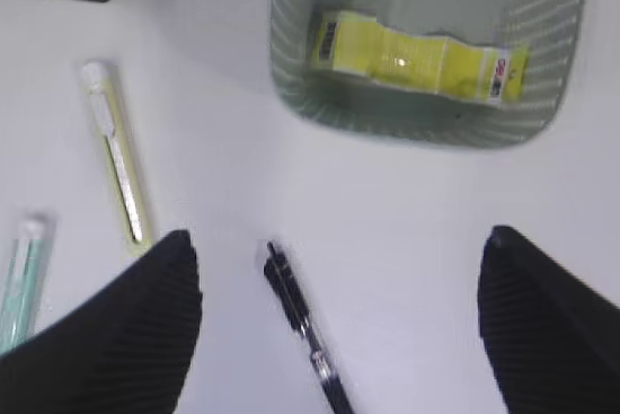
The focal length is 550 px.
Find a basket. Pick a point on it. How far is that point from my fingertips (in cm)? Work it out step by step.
Where the fingertips would meet: at (337, 244), depth ≈ 12.1 cm
Basket: at (543, 14), depth ≈ 36.4 cm
Forward = object depth − fingertip depth = 36.4 − 12.1 = 24.3 cm
Right of the fingertips ≈ 13.3 cm
Down from the fingertips ≈ -10.0 cm
Straight-line distance = √(forward² + right² + down²) = √(24.3² + 13.3² + (-10.0)²) = 29.5 cm
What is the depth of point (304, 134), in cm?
35.6
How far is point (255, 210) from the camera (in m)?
0.353
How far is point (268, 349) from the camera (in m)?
0.348
